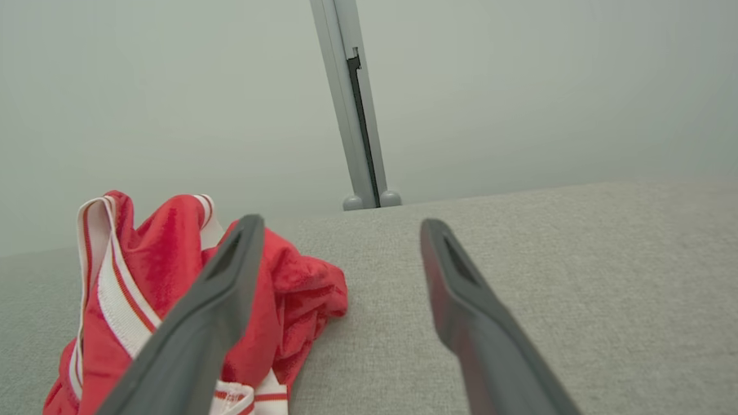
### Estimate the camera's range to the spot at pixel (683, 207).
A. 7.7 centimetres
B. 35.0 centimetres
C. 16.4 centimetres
B.

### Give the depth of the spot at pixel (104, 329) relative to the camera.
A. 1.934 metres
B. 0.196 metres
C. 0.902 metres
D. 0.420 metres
B.

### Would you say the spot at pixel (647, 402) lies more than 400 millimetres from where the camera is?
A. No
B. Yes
A.

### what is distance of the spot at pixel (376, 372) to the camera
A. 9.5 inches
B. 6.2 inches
A.

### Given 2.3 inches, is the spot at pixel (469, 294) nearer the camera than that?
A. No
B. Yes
A.

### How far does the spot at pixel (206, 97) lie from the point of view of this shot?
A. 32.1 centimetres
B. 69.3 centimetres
B.

